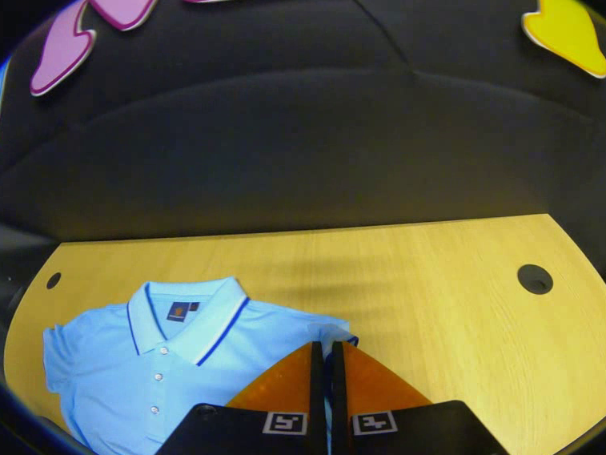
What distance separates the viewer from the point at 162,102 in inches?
7.13

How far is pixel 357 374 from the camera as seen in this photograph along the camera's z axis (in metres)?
0.096

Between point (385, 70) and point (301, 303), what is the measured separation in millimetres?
270

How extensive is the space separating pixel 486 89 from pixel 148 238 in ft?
1.678

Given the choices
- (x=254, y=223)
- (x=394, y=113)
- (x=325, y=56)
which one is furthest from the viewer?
(x=254, y=223)

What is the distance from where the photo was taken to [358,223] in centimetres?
33.9

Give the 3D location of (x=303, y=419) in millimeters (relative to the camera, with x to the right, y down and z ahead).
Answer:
(-2, 71, 62)

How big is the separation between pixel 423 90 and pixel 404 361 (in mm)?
271

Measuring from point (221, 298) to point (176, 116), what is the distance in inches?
8.86

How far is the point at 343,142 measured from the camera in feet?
0.746

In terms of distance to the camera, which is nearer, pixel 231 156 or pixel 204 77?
pixel 204 77

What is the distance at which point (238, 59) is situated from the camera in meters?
0.156

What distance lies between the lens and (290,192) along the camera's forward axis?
0.288 meters

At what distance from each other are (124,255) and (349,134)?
0.418 meters

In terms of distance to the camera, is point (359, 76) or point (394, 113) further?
point (394, 113)

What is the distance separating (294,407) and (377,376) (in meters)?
0.041

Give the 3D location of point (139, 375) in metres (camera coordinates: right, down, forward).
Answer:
(-0.188, 0.184, 0.196)

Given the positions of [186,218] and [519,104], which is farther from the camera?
[186,218]

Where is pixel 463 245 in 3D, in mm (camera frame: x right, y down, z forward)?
(207, 27, 287)

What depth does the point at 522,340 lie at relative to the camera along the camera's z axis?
157 millimetres

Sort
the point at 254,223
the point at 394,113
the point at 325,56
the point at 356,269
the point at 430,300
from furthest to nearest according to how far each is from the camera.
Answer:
the point at 254,223, the point at 356,269, the point at 430,300, the point at 394,113, the point at 325,56

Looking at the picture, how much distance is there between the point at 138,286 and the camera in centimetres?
31.6

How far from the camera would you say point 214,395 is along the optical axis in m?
0.182
